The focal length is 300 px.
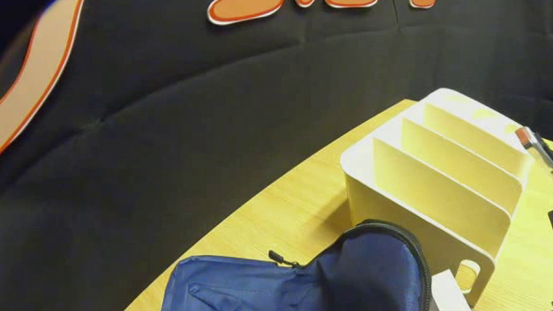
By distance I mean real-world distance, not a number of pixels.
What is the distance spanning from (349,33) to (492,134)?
37.1 centimetres

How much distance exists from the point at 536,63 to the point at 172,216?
1332 millimetres

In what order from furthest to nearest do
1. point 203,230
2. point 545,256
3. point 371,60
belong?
point 371,60, point 203,230, point 545,256

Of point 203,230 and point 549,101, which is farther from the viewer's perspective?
point 549,101

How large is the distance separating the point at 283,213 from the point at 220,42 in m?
0.38

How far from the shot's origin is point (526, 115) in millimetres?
1002

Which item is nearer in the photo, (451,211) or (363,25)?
(451,211)

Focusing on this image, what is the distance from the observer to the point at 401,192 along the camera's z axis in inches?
16.43

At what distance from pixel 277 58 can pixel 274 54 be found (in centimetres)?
1.4

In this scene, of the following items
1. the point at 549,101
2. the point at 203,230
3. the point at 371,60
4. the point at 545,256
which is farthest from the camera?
the point at 549,101

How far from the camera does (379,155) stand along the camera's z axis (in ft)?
1.38

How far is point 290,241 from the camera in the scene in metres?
0.52

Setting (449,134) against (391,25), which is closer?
(449,134)

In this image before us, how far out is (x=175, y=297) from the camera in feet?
1.17

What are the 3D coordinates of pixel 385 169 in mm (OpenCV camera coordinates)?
(162, 21, 422)

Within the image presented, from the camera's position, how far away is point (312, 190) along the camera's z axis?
621 millimetres

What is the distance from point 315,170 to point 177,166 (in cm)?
32.9

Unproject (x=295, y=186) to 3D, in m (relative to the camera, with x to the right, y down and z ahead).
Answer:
(0.042, 0.076, 0.642)

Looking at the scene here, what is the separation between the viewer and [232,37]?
42.0 centimetres

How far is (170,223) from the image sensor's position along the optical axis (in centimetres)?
49.4

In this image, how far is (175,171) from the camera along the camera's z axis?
1.529 ft

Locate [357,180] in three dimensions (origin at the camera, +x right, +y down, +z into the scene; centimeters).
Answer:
(9.8, 3.4, 35.4)

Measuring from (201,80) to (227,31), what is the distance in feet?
0.29
